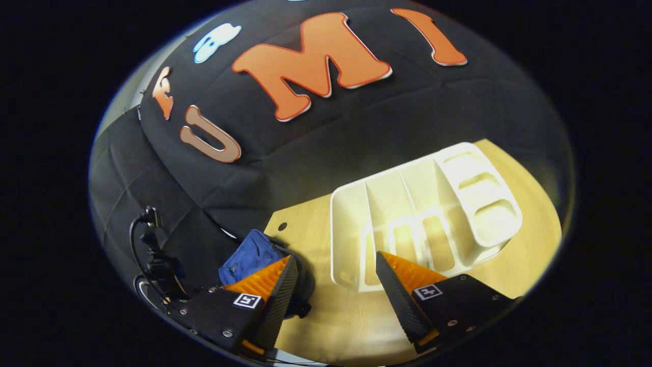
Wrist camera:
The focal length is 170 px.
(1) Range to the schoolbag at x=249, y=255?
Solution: 48.5 cm, roughly.
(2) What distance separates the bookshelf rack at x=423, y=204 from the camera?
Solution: It's about 38.8 cm away.
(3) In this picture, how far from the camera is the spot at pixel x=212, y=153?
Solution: About 57.9 cm from the camera.
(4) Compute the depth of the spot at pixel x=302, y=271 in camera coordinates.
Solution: Roughly 42.5 cm from the viewpoint.
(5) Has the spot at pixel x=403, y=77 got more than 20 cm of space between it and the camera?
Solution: yes
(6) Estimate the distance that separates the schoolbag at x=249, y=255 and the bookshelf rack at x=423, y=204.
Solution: ~59.2 cm
